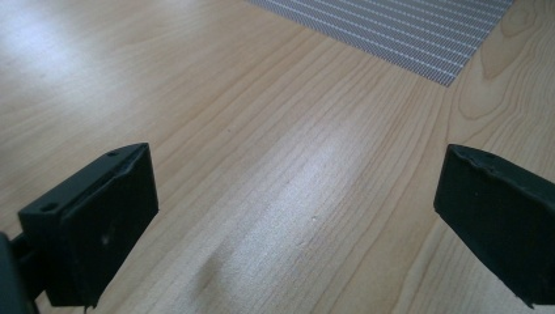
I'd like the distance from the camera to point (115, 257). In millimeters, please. ~68 mm
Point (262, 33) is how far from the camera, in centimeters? ~22.2 cm
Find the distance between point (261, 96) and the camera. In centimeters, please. ~18.3 cm
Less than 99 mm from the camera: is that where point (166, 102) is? no
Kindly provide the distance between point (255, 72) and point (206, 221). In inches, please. ~4.3 in
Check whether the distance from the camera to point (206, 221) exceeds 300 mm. no
